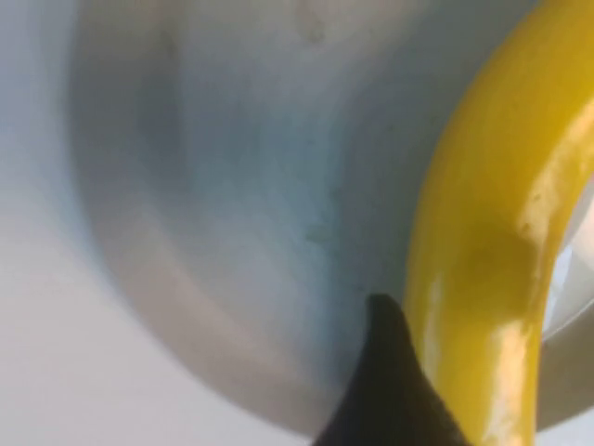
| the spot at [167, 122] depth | 6.6 inches |
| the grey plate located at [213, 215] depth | 7.1 inches |
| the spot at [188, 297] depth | 7.4 inches |
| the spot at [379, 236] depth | 7.2 inches |
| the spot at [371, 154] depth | 6.8 inches |
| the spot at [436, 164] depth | 6.0 inches |
